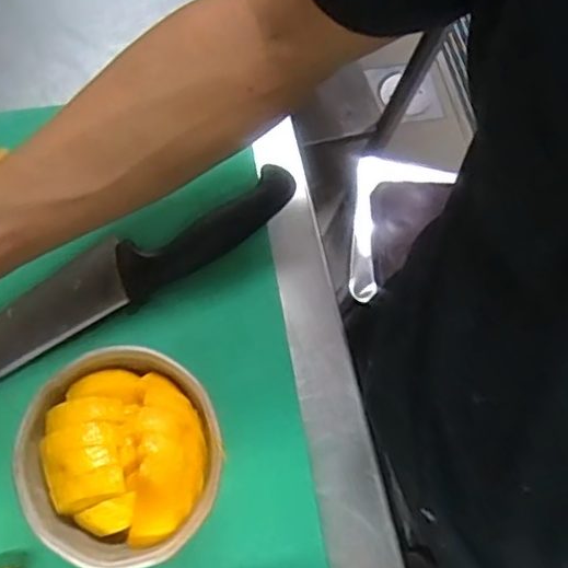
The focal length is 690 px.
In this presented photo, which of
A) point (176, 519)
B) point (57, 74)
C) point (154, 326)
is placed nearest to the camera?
point (176, 519)

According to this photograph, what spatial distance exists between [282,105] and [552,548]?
0.814ft

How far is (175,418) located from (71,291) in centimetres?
13.5

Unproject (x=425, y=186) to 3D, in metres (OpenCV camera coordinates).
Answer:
(0.213, -0.155, 1.091)

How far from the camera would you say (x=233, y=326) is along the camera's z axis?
48.4 cm

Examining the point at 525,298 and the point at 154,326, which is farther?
the point at 154,326

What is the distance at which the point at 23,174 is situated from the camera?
357 mm

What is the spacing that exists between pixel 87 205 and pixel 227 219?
134mm

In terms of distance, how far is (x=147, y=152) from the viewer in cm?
36.8

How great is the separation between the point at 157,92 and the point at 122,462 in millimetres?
205

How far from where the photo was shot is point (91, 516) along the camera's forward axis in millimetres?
399

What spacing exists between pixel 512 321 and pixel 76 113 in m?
0.240

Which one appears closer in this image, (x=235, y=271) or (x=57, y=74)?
(x=235, y=271)

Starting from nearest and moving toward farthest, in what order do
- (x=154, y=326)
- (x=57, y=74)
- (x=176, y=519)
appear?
(x=176, y=519) → (x=154, y=326) → (x=57, y=74)

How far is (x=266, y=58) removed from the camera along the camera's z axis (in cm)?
36.3

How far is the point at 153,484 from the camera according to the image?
1.262ft

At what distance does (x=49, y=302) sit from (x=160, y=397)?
12.5cm

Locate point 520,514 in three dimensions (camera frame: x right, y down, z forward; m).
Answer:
(0.103, 0.099, 0.347)

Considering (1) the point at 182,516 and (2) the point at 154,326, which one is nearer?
(1) the point at 182,516

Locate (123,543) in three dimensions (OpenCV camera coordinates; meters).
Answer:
(-0.092, 0.141, 0.408)

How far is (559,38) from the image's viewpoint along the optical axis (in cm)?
25.5

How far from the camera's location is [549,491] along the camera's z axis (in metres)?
0.331

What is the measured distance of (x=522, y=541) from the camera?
0.351m
